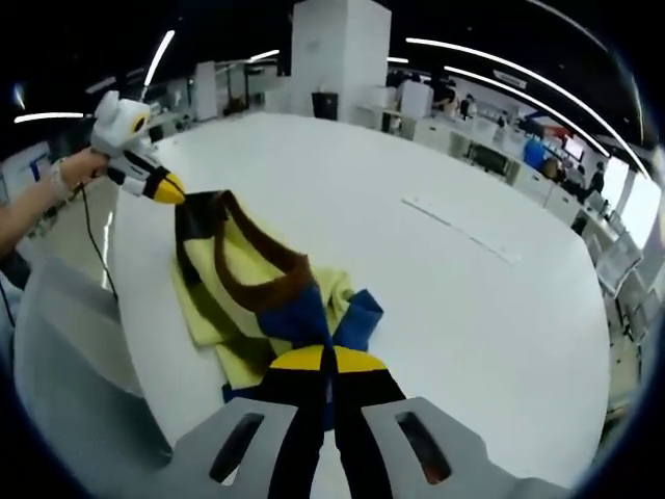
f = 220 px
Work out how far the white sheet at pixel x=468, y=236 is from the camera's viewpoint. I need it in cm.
38.5

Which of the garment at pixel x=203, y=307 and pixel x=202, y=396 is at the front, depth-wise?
pixel x=202, y=396

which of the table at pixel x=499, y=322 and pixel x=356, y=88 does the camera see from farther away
pixel x=356, y=88

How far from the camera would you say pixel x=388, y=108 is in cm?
213.6

